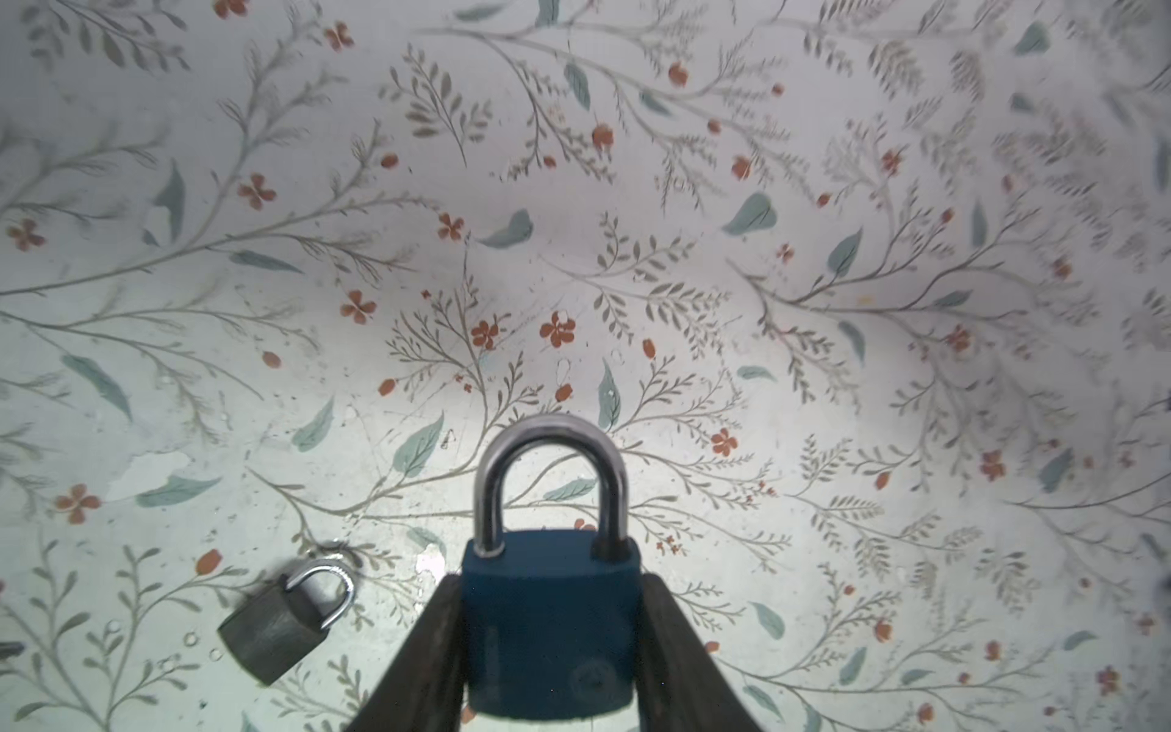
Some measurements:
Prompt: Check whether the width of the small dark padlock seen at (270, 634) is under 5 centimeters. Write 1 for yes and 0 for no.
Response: 1

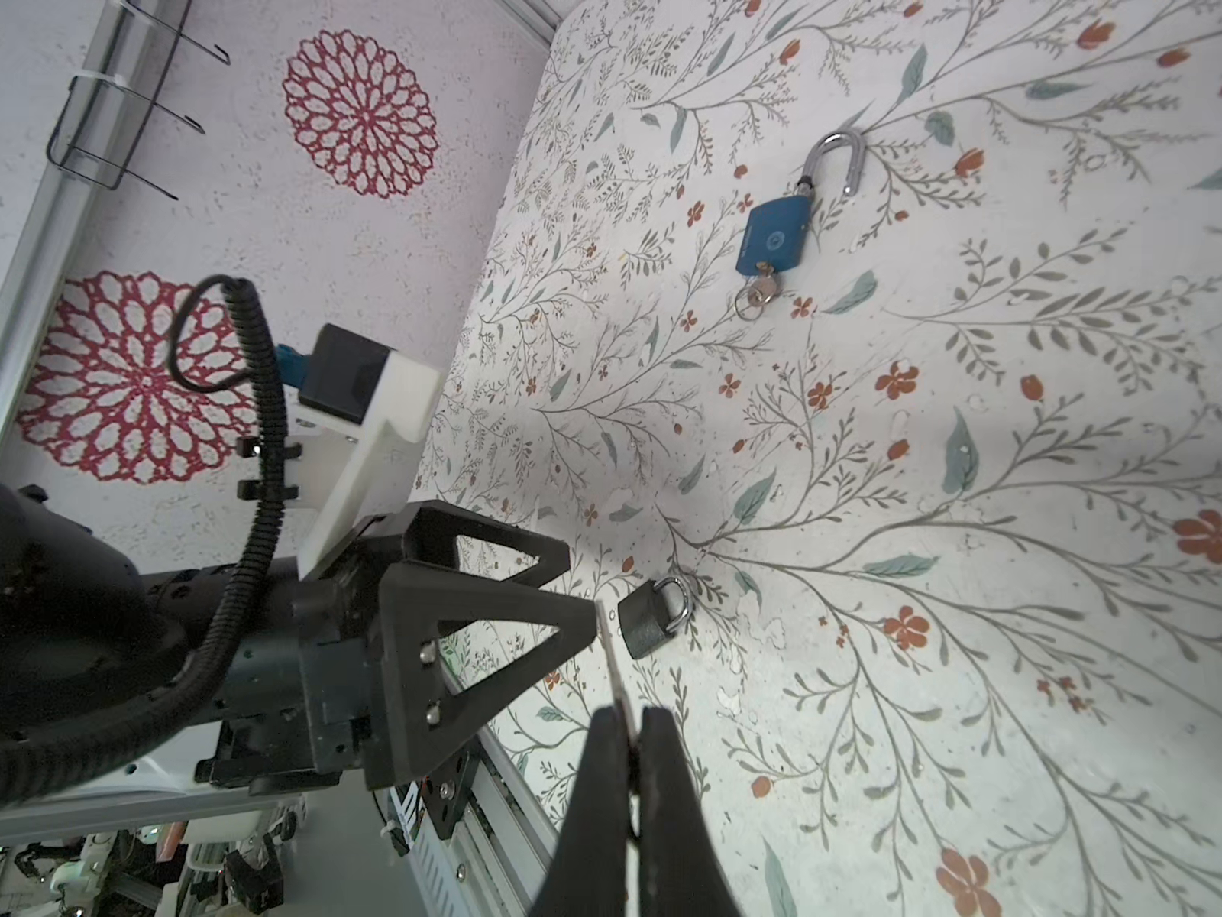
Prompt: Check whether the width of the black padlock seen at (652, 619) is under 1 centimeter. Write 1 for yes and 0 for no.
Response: 0

